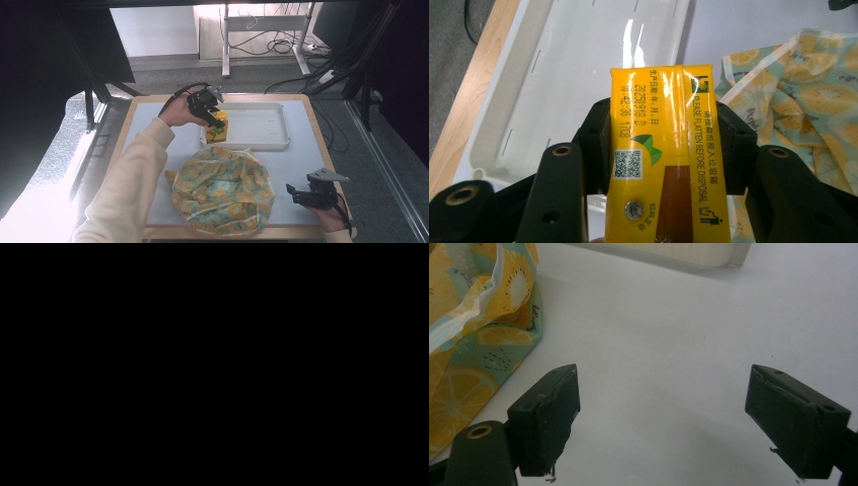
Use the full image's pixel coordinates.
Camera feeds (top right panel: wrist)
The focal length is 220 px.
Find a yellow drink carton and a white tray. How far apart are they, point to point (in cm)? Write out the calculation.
Yellow drink carton: pixel (664, 152), depth ≈ 8.7 cm
White tray: pixel (554, 76), depth ≈ 29.6 cm
Offset in the image plane ≈ 14.7 cm
Depth offset = 29.6 - 8.7 = 20.9 cm
Total distance = √(offset in the image plane² + depth offset²) = √(14.7² + 20.9²) = 25.6 cm
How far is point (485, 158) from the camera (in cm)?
26.6
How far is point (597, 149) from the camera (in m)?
0.08
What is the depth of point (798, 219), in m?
0.05
